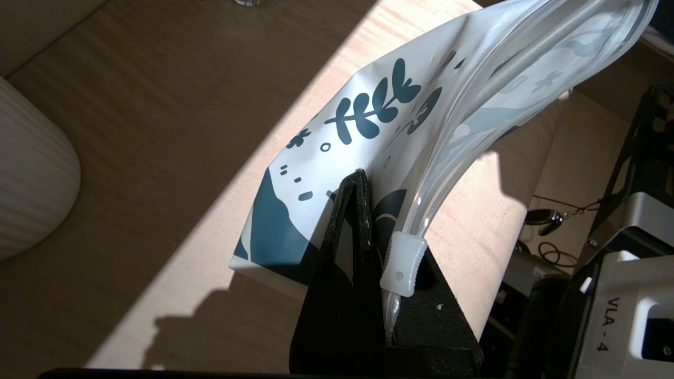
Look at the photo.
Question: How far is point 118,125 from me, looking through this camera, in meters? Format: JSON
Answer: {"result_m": 0.212}

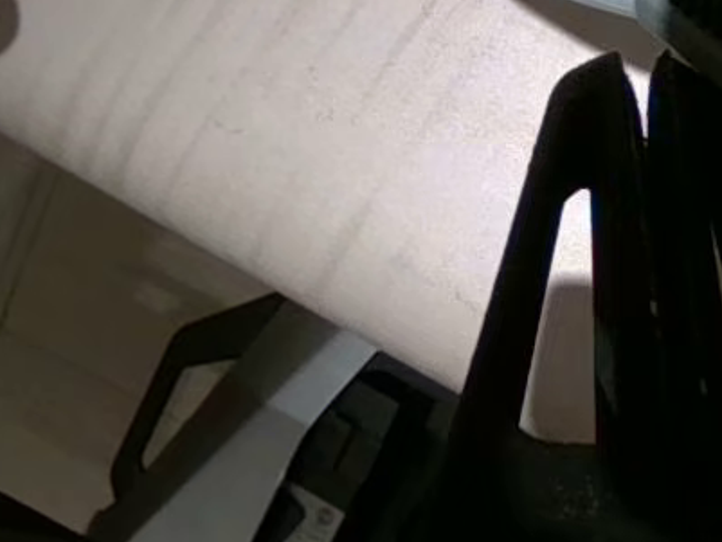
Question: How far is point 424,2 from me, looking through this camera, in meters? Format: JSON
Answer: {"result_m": 0.318}

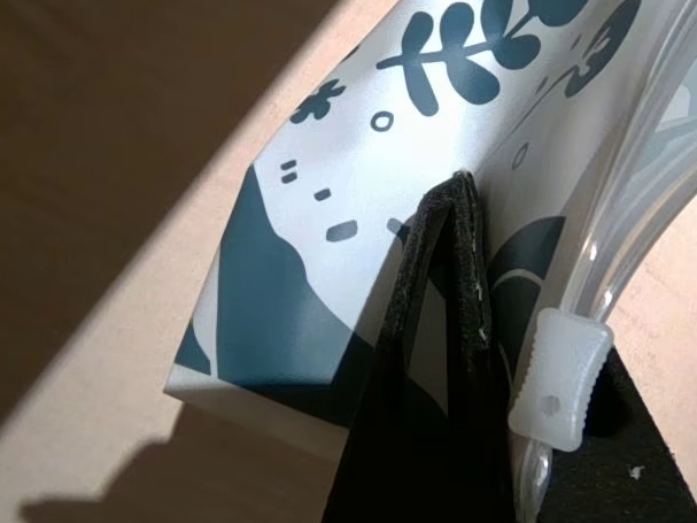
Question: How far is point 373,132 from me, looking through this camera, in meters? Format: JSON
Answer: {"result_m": 0.138}

